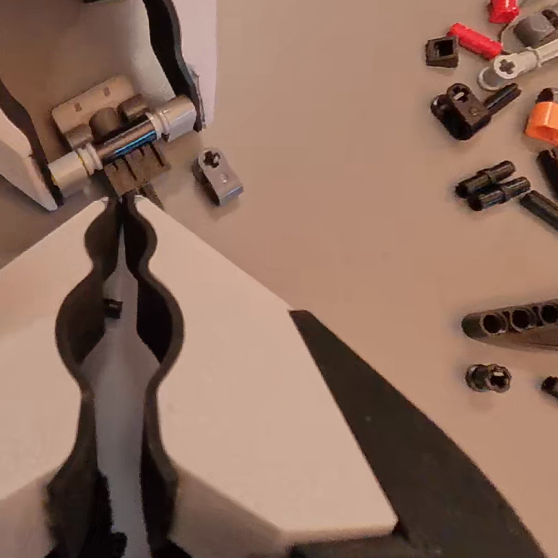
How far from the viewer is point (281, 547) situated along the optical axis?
2.60 inches

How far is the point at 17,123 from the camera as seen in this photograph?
0.125m

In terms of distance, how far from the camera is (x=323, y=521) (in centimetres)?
6.9

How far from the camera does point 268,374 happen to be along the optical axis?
8.6cm

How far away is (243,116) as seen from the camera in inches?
6.79

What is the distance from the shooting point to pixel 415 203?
0.599ft

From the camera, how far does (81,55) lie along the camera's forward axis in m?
0.161
